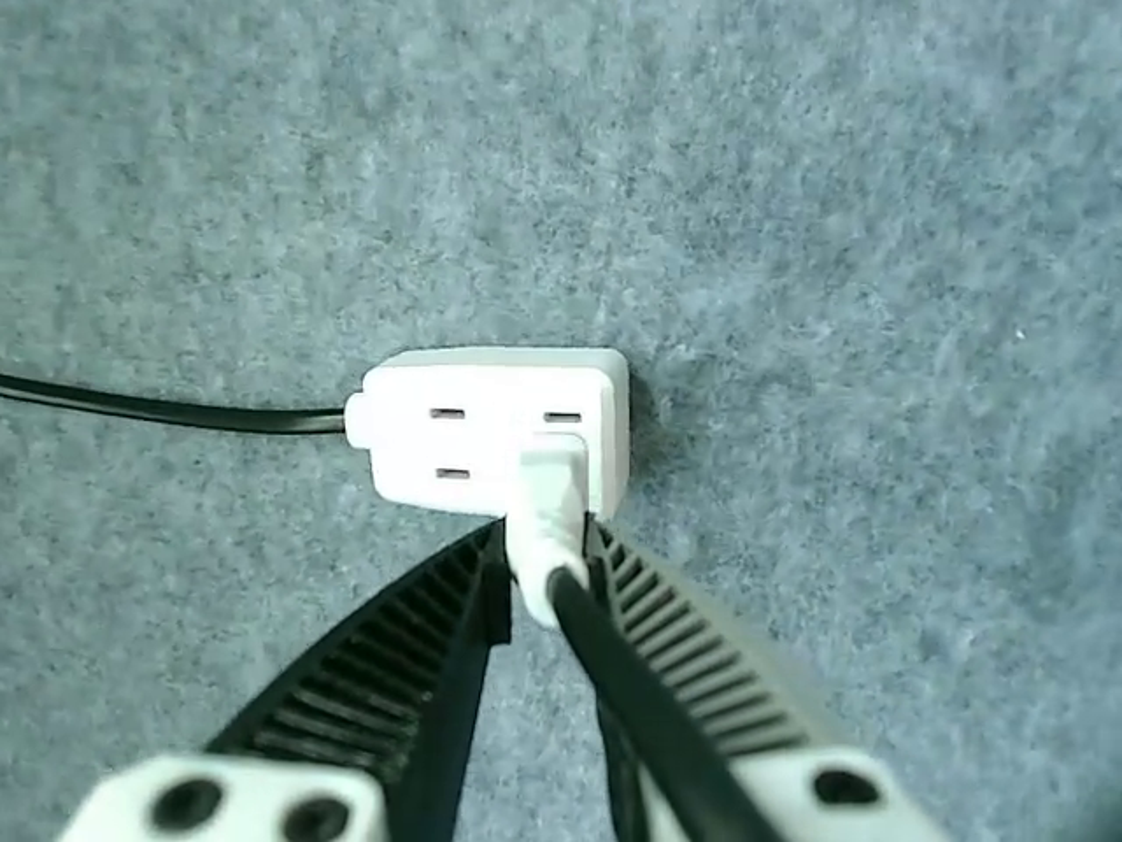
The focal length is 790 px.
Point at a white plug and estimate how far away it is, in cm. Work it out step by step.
Position in the image: (551, 497)
Endpoints: (505, 530), (584, 530)
Size in pixels = 584 - 505 = 79 px
Real size ≈ 1.3 cm
Distance from the camera = focal length × real size / size in pixels = 790 × 1.3 / 79 = 13.0 cm
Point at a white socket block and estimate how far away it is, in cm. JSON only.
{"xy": [474, 423], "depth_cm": 14.8}
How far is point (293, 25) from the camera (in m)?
0.146
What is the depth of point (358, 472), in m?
0.176
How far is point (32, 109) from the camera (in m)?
0.161
